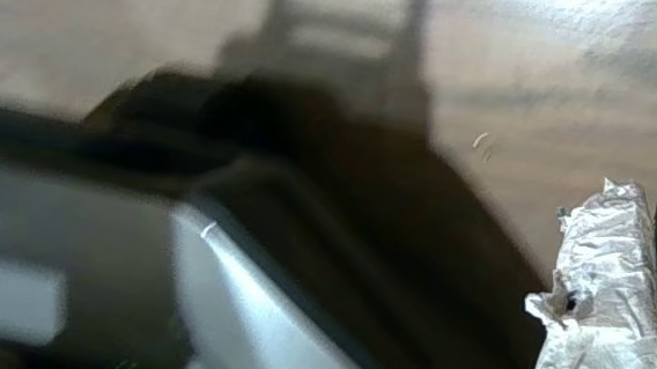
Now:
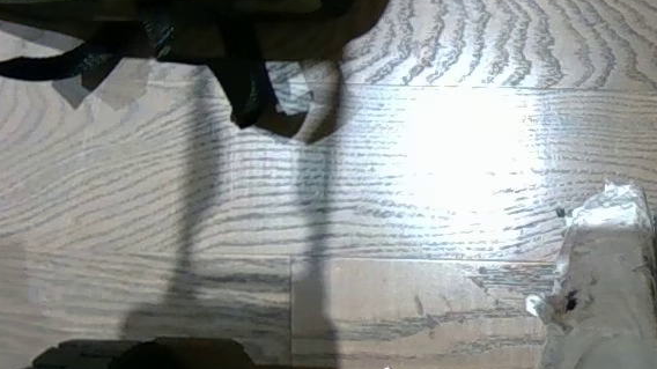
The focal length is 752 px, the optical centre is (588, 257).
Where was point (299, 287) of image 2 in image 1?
[398, 37]
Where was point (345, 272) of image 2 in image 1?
[449, 26]
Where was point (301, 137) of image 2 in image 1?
out of view
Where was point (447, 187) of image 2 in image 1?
out of view
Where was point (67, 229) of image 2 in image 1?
out of view
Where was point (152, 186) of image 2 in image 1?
out of view
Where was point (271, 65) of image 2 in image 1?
out of view
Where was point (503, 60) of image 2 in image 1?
out of view
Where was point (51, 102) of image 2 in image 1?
out of view
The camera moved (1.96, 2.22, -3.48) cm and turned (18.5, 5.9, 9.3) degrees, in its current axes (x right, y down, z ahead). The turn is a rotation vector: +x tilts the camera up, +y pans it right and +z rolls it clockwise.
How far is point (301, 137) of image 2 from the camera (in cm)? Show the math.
Same point in image 1: out of view, so can't triangulate
Depth by eye ≈ 56.4 cm
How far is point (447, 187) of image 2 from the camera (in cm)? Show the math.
Same point in image 1: out of view, so can't triangulate
Depth by eye ≈ 56.5 cm
